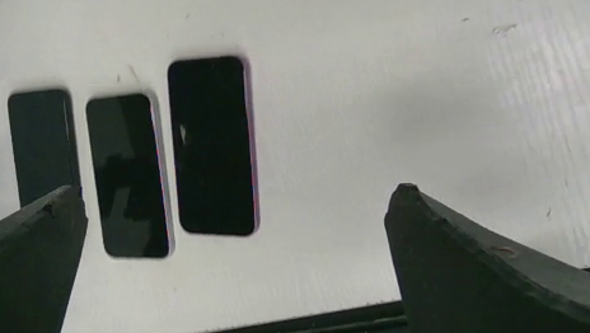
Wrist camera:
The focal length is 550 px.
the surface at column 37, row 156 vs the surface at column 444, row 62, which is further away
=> the surface at column 37, row 156
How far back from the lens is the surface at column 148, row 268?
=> 0.488 meters
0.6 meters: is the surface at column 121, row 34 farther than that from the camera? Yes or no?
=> no
